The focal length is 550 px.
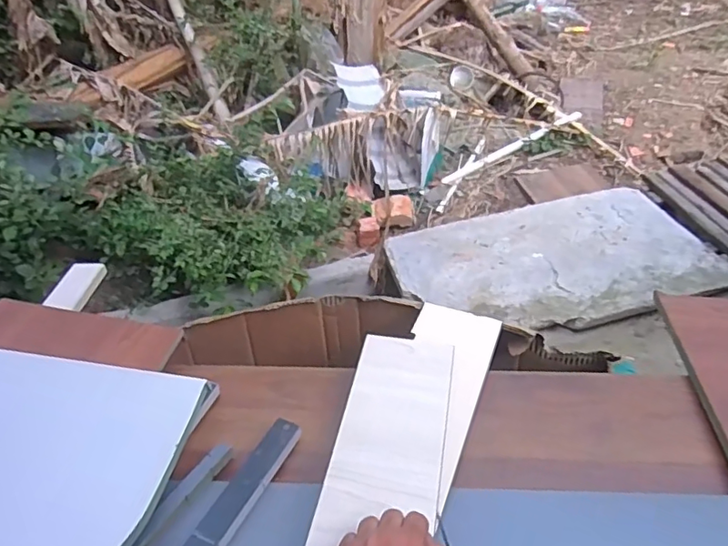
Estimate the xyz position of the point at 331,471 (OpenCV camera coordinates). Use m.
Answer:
(-0.034, 0.213, 0.587)

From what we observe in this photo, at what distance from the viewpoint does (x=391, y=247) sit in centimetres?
182.5

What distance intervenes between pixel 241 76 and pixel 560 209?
5.158 feet

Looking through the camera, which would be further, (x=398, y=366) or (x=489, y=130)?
(x=489, y=130)

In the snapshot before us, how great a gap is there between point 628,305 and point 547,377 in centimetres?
93.5

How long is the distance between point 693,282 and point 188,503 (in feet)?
5.149

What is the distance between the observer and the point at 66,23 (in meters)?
2.273

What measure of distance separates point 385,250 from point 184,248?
0.630 metres

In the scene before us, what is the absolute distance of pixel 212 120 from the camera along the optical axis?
7.432 feet

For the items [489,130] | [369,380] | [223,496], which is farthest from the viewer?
[489,130]

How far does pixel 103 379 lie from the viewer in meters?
0.794

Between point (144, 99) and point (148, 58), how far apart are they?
0.238 metres

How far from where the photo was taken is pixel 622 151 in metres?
2.354

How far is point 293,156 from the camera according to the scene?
2.071m

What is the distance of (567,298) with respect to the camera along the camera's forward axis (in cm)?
157.7

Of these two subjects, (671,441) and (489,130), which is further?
(489,130)

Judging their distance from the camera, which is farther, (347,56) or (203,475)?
(347,56)

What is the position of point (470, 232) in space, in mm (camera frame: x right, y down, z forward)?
(366, -140, 1869)

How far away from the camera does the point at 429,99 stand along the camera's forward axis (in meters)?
2.163

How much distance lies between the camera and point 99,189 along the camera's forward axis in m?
2.106

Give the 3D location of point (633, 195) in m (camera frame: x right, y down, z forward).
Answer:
(1.017, -0.293, 2.020)

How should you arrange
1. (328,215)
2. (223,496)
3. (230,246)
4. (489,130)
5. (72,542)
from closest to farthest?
(223,496) → (72,542) → (230,246) → (328,215) → (489,130)

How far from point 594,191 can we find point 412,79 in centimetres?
111.2
